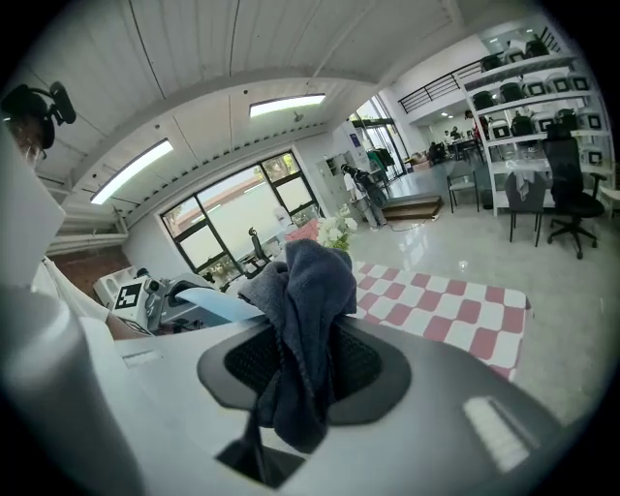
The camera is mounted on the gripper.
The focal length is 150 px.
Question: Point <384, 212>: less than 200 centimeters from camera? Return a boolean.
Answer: False

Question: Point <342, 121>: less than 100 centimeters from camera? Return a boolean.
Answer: False

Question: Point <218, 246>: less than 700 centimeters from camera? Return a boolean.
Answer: True

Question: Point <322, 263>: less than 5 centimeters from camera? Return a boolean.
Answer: False

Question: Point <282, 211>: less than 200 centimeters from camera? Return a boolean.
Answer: False

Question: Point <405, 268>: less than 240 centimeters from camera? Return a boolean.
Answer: True

